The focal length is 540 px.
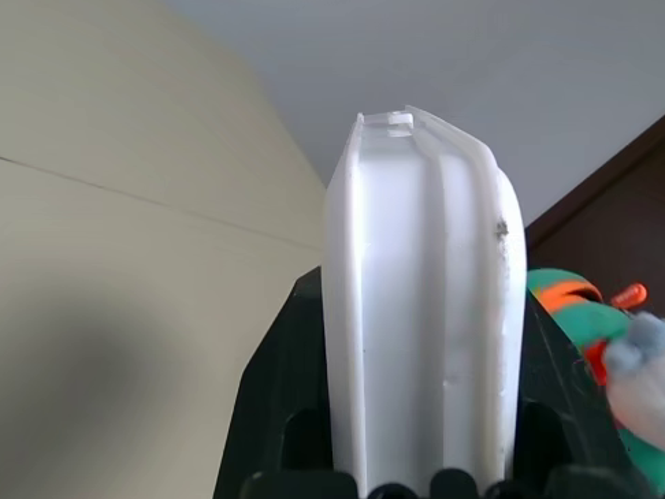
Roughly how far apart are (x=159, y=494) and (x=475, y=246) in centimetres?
31.1

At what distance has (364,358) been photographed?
7.4 centimetres

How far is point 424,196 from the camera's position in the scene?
0.248 ft

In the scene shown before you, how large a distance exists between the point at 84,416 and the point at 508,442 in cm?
30.4

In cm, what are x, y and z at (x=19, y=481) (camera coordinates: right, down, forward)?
(-14.9, 11.2, 26.6)

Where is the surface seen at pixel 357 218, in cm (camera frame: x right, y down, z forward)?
(0.4, -0.4, 7.5)

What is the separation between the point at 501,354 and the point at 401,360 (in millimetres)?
13

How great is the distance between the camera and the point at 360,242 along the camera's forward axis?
0.245 ft

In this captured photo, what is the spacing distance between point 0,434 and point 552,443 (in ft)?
0.946

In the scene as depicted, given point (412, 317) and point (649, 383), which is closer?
point (412, 317)

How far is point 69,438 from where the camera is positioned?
0.300 metres

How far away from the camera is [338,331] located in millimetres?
74

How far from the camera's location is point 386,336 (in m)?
0.074

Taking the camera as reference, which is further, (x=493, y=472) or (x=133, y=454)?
(x=133, y=454)

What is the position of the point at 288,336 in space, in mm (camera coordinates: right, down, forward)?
(-7, 14, 87)

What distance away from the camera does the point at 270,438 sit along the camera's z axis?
71mm

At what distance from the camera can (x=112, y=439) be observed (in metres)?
0.320

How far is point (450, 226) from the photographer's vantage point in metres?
0.073

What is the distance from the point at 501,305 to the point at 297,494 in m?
0.035

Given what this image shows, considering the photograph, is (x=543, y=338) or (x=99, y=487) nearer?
(x=543, y=338)

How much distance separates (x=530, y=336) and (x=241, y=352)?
16.47 inches
